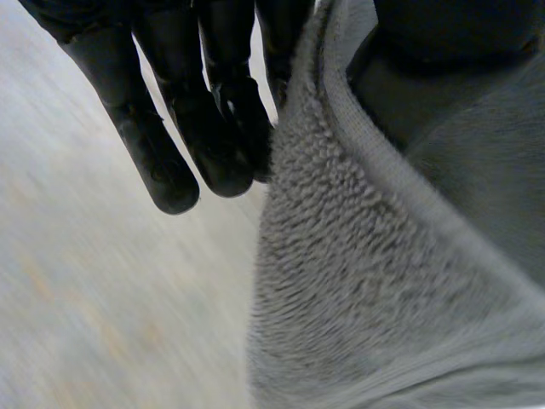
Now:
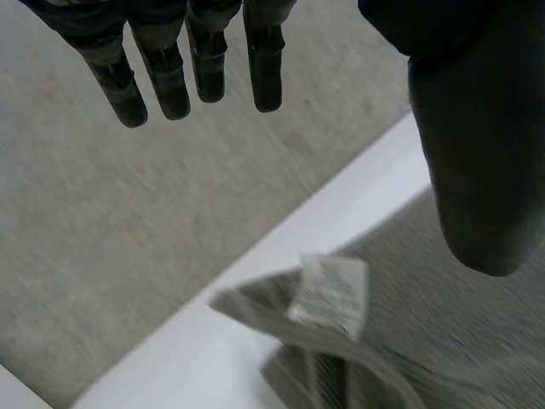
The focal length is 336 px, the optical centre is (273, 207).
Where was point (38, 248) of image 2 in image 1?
out of view
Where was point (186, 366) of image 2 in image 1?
out of view
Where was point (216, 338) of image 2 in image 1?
out of view
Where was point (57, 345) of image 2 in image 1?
out of view
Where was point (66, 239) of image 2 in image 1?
out of view
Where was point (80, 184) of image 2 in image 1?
out of view
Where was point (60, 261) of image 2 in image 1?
out of view
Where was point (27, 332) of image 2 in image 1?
out of view
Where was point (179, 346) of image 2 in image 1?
out of view
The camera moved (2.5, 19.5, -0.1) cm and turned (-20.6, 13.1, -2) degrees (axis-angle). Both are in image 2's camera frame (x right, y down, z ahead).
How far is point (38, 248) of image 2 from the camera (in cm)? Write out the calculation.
Match in image 1: out of view, so can't triangulate
Depth by eye: about 51.5 cm
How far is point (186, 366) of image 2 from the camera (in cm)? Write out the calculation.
Match in image 1: out of view, so can't triangulate
Depth by eye: about 40.9 cm
